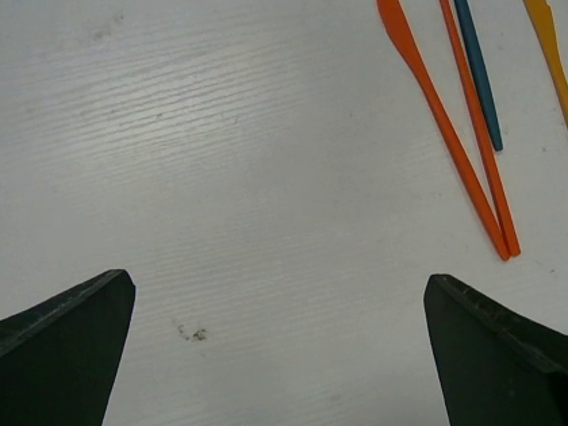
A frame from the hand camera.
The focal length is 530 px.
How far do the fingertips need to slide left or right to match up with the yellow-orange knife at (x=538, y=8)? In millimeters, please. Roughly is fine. Maybe 150 mm right.
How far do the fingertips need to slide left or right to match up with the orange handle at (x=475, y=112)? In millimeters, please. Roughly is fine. Maybe 110 mm right.
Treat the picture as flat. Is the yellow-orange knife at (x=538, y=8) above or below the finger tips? The yellow-orange knife at (x=538, y=8) appears above the finger tips in the picture.
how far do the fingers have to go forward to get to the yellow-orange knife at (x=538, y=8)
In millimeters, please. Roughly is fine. That'd be 220 mm.
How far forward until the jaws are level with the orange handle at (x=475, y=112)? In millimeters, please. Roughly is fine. Still 167 mm.
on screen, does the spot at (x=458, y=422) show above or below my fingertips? The spot at (x=458, y=422) appears below the fingertips in the photo.
